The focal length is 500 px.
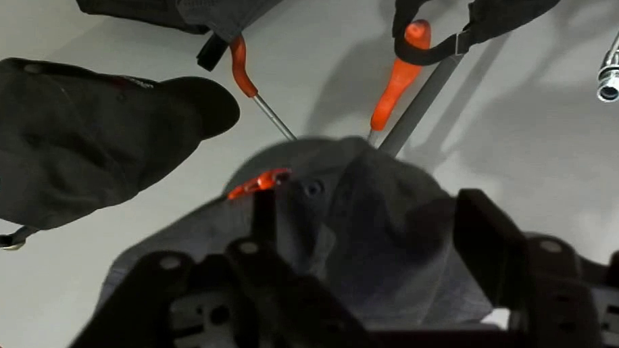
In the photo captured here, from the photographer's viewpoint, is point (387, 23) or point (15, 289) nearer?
point (15, 289)

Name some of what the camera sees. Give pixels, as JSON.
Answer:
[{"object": "cap", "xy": [384, 268]}]

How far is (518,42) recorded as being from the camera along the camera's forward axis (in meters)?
1.162

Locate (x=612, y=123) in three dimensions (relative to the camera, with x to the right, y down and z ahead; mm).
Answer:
(534, -89, 911)

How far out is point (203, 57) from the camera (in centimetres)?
56.5

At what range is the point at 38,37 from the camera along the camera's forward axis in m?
1.483

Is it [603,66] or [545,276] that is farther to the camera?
[603,66]

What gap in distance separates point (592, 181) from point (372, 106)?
43.5 centimetres

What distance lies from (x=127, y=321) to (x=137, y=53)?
148.7 cm

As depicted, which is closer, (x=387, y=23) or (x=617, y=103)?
(x=617, y=103)

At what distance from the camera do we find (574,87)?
1003mm

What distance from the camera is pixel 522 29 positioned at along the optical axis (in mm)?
1195

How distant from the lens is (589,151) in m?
0.871

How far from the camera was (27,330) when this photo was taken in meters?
0.777

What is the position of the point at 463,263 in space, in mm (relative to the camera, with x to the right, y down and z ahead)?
(52, 31, 173)

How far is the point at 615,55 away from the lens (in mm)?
482

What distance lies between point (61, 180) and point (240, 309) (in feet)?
0.887

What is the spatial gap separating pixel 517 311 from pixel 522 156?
84.6 cm
